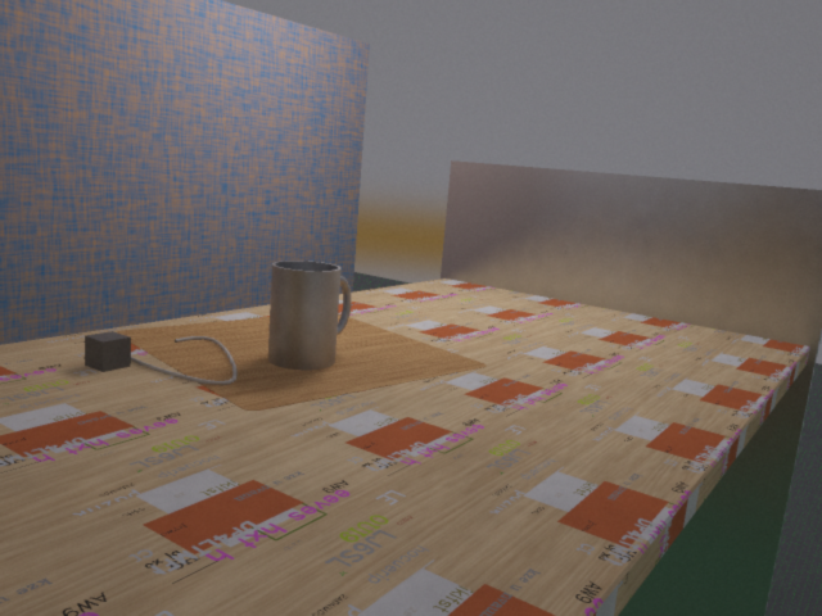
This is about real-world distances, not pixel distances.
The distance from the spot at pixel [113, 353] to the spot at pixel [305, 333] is 19.2 cm.
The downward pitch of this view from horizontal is 11°.
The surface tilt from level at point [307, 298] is 90°.
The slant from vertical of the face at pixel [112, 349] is 0°.
